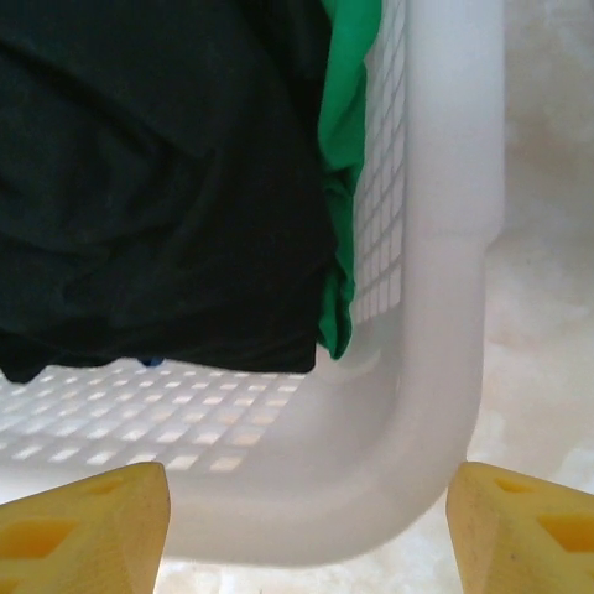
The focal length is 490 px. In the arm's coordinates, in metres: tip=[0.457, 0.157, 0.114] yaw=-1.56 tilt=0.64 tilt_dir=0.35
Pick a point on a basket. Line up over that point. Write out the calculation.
Basket: pixel (441, 309)
Spot straight below the gripper: (312, 482)
Offset right in the picture ≈ 0.026 m
Offset up in the picture ≈ 0.033 m
Picture right, in the arm's axes = (cos(yaw), sin(yaw)) = (cos(-1.56), sin(-1.56)) = (0.011, -1.000)
Picture up, in the arm's axes = (-sin(yaw), cos(yaw)) = (1.000, 0.011)
Move = offset right * picture right + offset up * picture up = 0.026 * (0.011, -1.000) + 0.033 * (1.000, 0.011) = (0.033, -0.026) m
New position = tip + move = (0.457, 0.157) + (0.033, -0.026) = (0.490, 0.131) m
Length of the move = sqrt(0.033^2 + (-0.026)^2) = 0.042 m
Lined up before moving (within 0.02 m)? 0.042 >= 0.02, so no
